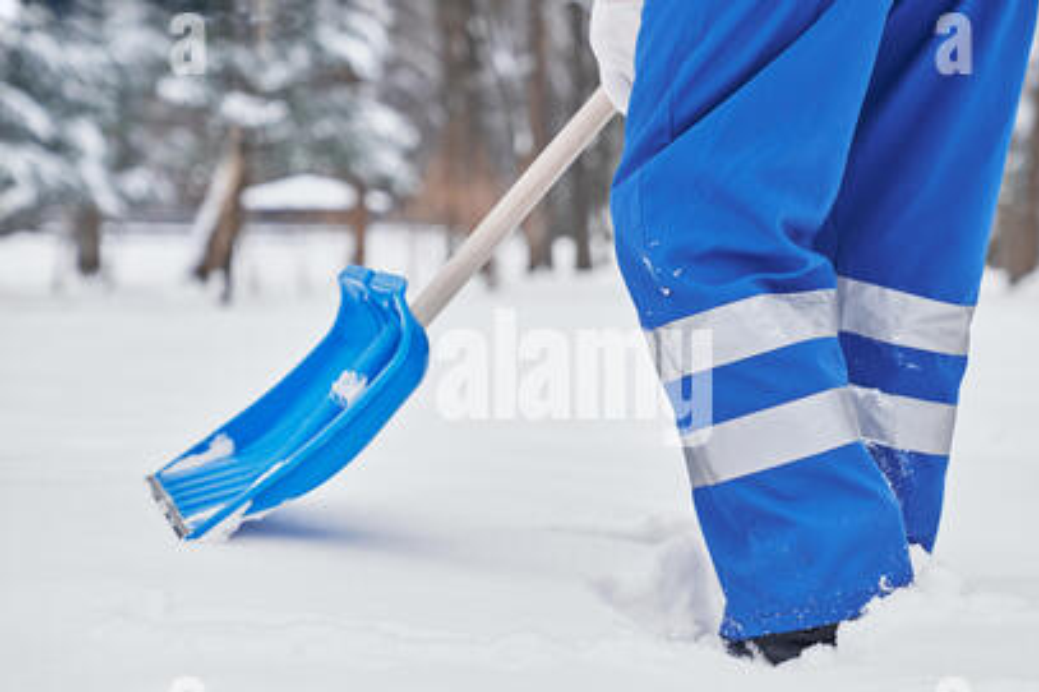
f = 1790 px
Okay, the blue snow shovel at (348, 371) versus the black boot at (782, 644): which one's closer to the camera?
black boot
